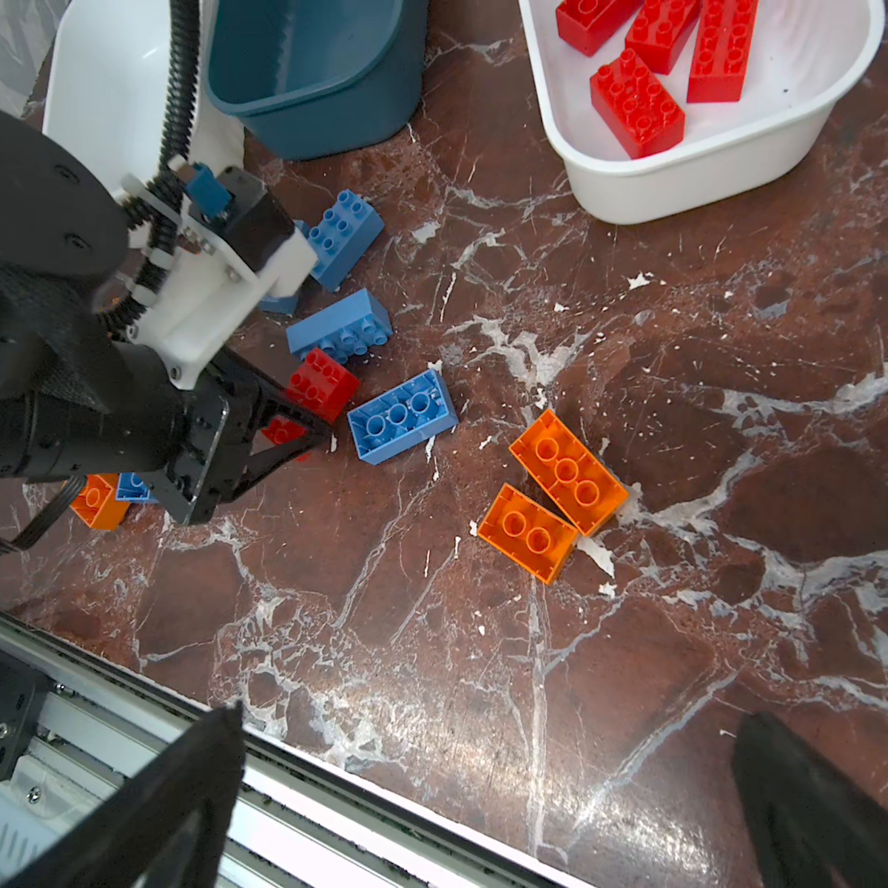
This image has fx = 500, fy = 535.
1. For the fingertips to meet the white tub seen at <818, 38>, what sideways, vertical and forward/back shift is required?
The move is 7.7 inches right, 6.1 inches up and 11.3 inches forward.
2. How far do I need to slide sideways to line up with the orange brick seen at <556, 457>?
My estimate is 1.8 inches right.
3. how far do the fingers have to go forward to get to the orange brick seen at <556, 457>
7.4 inches in the pointing direction.
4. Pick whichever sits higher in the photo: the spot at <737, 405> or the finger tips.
The spot at <737, 405> is higher in the photo.
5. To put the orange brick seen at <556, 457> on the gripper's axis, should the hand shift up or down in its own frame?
In the gripper's frame, pointing straight at the orange brick seen at <556, 457> requires the gripper to move down.
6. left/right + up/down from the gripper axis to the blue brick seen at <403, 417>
The sideways and vertical offset from the gripper's axis to the blue brick seen at <403, 417> is 1.8 inches left and 1.6 inches down.
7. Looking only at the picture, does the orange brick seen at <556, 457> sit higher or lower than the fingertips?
In the picture, the orange brick seen at <556, 457> appears higher than the fingertips.
